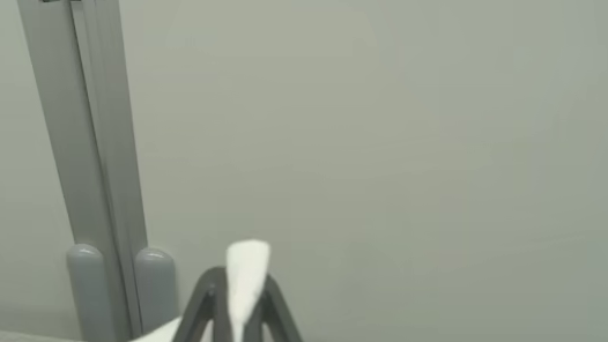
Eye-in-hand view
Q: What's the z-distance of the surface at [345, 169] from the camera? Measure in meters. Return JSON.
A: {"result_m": 0.484}
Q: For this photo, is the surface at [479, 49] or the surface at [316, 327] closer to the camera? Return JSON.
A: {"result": "surface at [479, 49]"}
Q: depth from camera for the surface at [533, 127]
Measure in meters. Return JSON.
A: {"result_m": 0.465}
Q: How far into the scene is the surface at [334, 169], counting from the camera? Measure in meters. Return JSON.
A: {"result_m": 0.485}
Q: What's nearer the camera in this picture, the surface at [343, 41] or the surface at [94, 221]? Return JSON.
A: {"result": "surface at [343, 41]"}
